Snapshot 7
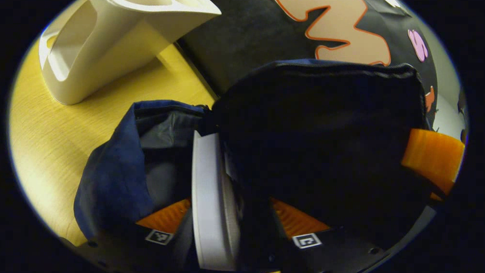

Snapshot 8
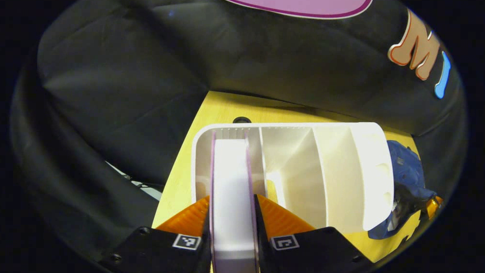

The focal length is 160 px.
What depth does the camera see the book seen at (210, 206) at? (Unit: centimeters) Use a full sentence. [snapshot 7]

The distance between the camera and the book seen at (210, 206) comes out to 9.9 cm.

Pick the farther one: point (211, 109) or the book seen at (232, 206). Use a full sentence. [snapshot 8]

Between point (211, 109) and the book seen at (232, 206), the object deeper in the scene is point (211, 109).

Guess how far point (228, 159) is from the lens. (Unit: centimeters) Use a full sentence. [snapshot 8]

Point (228, 159) has a depth from the camera of 14.7 cm.

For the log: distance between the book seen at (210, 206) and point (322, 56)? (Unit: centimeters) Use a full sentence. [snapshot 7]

The book seen at (210, 206) and point (322, 56) are 42.8 cm apart.

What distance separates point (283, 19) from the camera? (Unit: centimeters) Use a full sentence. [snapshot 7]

Along the camera's viewing axis, point (283, 19) is 25.7 cm out.

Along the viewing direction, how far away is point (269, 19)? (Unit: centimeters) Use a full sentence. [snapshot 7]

Point (269, 19) lies at roughly 26.4 cm from the camera.

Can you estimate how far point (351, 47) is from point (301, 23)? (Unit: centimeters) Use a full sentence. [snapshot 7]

In the real scene, point (301, 23) and point (351, 47) are separated by 16.1 cm, point to point.

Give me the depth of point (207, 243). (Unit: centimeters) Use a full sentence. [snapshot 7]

In camera coordinates, point (207, 243) has a depth of 7.7 cm.

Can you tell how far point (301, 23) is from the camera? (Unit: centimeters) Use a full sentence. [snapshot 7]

Looking through the camera, point (301, 23) is about 25.5 cm away.

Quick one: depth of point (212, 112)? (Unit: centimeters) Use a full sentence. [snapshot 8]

Point (212, 112) sits 39.8 cm from the camera.

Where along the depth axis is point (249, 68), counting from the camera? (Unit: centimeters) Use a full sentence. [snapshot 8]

The camera sees point (249, 68) at a depth of 29.6 cm.

